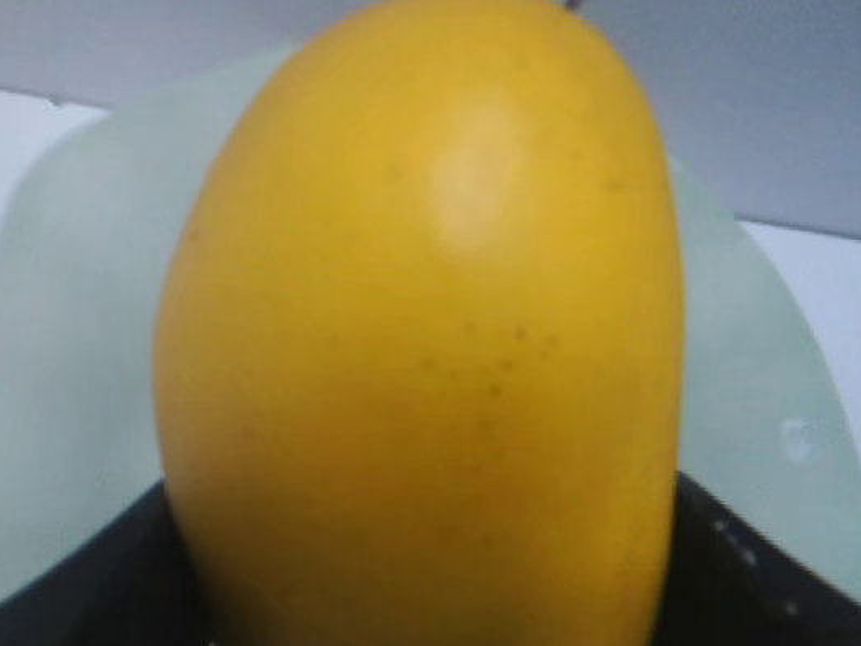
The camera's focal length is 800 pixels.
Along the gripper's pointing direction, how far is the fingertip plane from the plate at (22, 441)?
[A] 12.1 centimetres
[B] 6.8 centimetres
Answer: B
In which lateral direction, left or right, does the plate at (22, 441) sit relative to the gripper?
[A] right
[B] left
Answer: B
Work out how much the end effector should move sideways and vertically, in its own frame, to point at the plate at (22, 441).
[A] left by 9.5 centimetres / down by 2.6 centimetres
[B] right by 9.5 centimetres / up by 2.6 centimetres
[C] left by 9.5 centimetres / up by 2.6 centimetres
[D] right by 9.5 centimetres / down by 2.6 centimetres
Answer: A
